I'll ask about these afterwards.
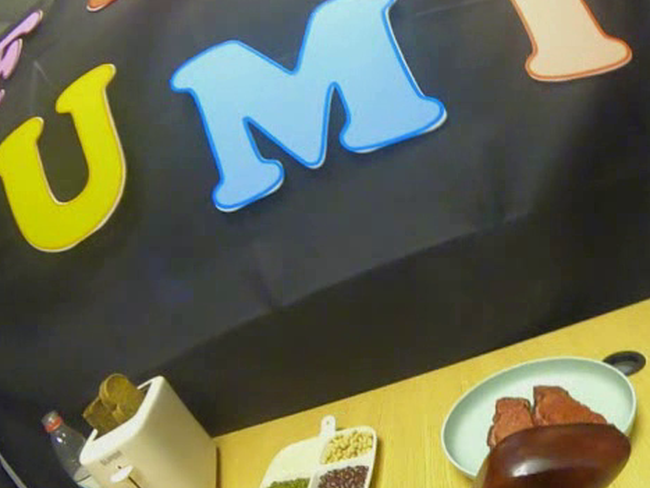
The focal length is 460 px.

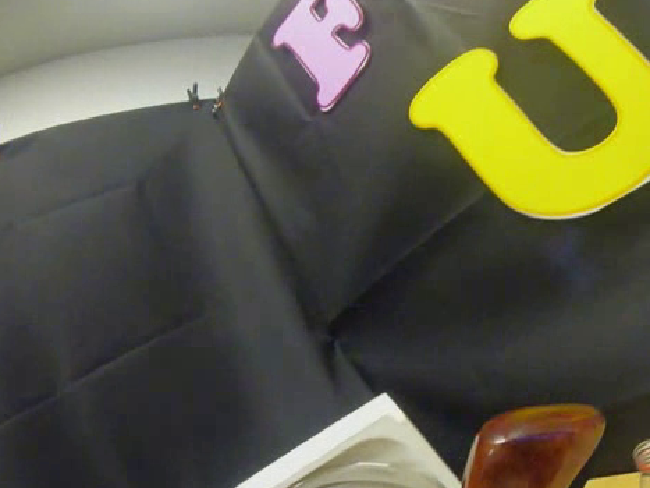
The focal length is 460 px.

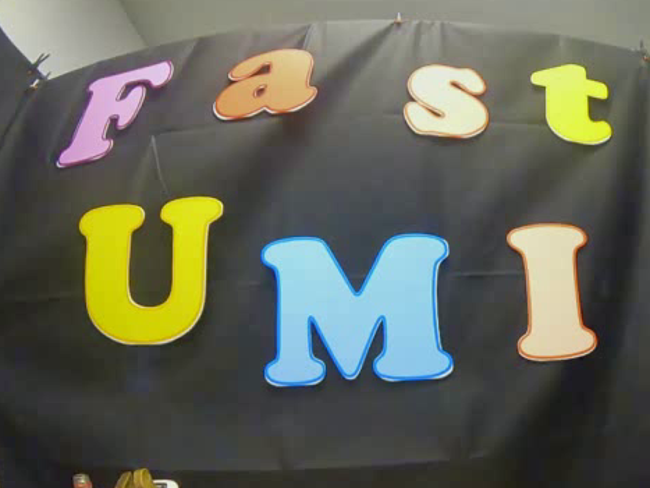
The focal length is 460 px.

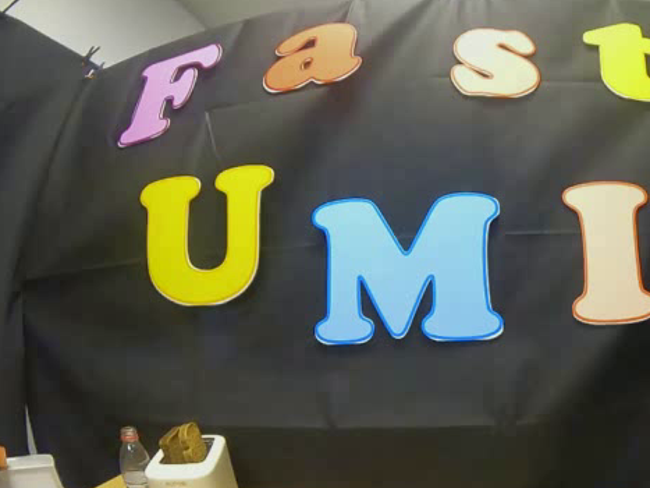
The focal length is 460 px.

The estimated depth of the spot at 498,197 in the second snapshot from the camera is 0.607 m.
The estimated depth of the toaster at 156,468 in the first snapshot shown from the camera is 0.468 m.
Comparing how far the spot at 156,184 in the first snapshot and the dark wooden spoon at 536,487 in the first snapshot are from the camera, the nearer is the dark wooden spoon at 536,487 in the first snapshot.
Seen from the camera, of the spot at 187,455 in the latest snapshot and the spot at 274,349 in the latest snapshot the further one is the spot at 274,349 in the latest snapshot.
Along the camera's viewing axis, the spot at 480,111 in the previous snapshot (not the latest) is 0.948 m out.
